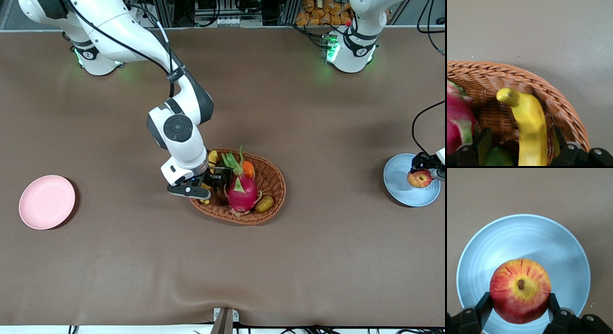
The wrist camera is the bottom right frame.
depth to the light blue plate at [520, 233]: 21 cm
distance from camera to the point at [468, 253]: 20 cm
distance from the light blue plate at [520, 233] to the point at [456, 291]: 15 cm
